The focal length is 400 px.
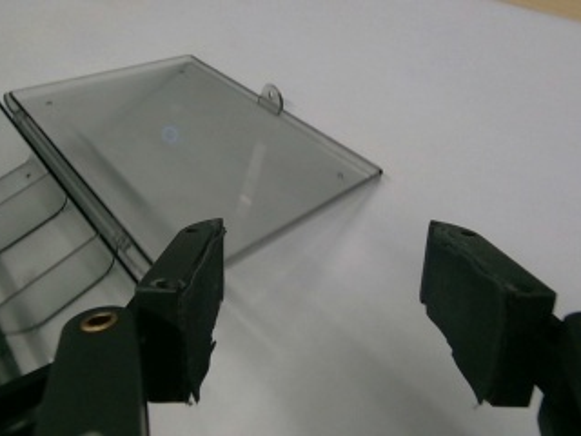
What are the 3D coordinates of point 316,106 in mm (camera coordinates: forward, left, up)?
(249, -16, 70)

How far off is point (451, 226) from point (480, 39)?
0.234 meters

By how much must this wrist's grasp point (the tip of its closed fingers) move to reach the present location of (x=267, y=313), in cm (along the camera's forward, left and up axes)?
(6.1, 1.7, -3.5)

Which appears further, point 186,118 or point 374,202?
point 186,118

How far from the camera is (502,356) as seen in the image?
0.069m

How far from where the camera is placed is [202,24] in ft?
1.077

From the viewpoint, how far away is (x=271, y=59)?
0.939ft

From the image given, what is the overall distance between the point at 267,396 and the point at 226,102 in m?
0.186

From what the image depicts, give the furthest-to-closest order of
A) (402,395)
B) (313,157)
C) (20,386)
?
(313,157), (402,395), (20,386)

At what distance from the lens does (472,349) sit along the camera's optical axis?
7.6 cm

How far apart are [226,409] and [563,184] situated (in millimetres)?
186

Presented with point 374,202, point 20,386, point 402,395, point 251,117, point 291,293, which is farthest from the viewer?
point 251,117

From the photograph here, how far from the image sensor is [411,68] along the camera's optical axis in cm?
26.0

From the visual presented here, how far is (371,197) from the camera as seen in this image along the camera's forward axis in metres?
0.203

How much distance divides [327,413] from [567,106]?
0.686ft

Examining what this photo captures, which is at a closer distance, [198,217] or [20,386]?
[20,386]

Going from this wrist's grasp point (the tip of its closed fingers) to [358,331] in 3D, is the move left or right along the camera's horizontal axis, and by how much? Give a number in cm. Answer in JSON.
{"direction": "right", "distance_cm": 2.1}

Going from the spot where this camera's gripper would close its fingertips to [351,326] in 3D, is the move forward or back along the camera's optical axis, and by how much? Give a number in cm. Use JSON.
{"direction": "forward", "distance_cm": 5.3}

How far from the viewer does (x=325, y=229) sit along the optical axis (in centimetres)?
19.5

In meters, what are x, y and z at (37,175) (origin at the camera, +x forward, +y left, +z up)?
(0.244, 0.159, 0.027)

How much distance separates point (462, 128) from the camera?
22.3 centimetres

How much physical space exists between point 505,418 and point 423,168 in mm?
121

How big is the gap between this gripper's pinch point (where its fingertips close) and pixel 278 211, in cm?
9.4

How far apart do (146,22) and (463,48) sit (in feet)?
0.862

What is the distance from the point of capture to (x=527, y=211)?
186 millimetres

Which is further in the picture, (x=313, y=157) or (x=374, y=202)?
(x=313, y=157)

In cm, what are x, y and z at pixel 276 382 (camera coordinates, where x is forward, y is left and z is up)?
(15.6, 0.5, -6.5)
